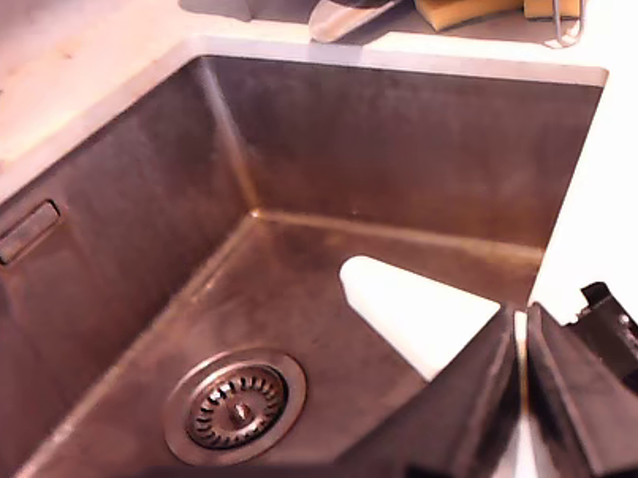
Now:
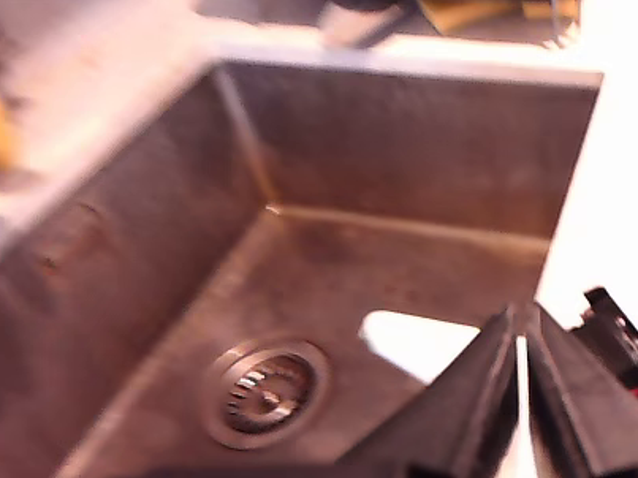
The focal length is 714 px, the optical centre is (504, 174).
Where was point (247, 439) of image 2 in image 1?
[213, 456]
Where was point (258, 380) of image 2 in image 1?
[227, 393]
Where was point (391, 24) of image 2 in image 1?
[386, 21]
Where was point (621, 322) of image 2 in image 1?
[624, 319]
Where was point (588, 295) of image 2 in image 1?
[585, 291]
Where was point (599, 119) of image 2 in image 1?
[601, 117]
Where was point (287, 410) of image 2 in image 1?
[258, 426]
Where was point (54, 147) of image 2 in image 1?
[18, 136]
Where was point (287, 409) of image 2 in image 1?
[258, 424]
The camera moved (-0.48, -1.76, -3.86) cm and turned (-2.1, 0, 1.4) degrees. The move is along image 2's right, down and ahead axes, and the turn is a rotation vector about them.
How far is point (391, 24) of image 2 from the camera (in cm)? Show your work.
Same point in image 1: (386, 21)
Lens distortion: small
Without the rotation = (386, 21) rotated by (2.1, 0, -1.4) degrees = (381, -4)
Disparity in y = -4 - 24 = -28 px
Pixels from centre = -4 - 174 = -178 px
Depth = (focal length * move down - pixels from centre * move ahead) / disparity = (714 * (-1.76) - (-178) * (-3.86)) / (-28) = (-1256.64 - 687.08) / (-28) = -1943.72 / (-28) = 69.4 cm
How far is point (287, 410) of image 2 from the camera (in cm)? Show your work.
Same point in image 1: (258, 426)
Lens distortion: small
Without the rotation = (258, 426) rotated by (2.1, 0, -1.4) degrees = (267, 403)
Disparity in x = 267 - 287 = -20 px
Pixels from centre = 267 - 504 = -237 px
Depth = (focal length * move right - pixels from centre * move ahead) / disparity = (714 * (-0.48) - (-237) * (-3.86)) / (-20) = (-342.72 - 914.82) / (-20) = -1257.54 / (-20) = 62.9 cm
